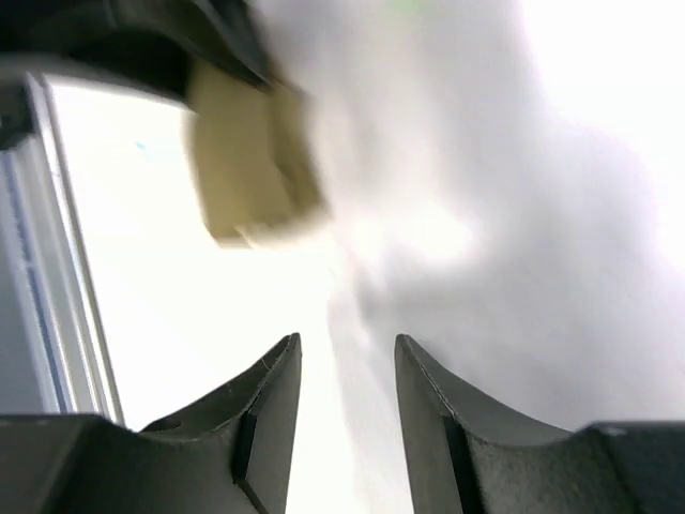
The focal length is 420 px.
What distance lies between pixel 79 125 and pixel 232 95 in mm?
161

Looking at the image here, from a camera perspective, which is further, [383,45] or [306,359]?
[306,359]

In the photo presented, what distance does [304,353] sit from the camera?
19.6 cm

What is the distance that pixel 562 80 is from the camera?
0.130m

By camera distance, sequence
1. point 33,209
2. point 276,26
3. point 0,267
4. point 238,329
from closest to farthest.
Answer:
point 276,26 < point 238,329 < point 33,209 < point 0,267

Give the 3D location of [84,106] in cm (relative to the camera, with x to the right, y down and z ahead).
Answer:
(-16.5, -9.7, 25.7)

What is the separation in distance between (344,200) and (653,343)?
0.386 feet

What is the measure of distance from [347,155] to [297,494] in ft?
0.546

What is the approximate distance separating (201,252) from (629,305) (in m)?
0.190

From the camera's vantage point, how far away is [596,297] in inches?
5.23

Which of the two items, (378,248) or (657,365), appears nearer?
(657,365)

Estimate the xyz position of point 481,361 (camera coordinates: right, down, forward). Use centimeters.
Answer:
(4.8, 3.6, 15.5)

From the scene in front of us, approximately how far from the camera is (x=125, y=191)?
0.812 feet

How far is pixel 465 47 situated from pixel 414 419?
0.121 metres

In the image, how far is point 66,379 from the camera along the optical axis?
0.992 feet

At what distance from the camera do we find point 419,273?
162 millimetres

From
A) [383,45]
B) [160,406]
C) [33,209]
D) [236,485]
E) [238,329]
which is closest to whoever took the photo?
[236,485]

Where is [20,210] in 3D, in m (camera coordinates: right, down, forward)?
(-0.241, -0.039, 0.303)

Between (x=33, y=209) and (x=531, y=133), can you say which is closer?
(x=531, y=133)

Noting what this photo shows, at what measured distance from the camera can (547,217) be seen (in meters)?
0.137

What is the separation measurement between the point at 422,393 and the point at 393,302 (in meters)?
0.071

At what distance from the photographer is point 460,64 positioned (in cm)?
14.4

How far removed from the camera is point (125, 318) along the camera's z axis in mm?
265
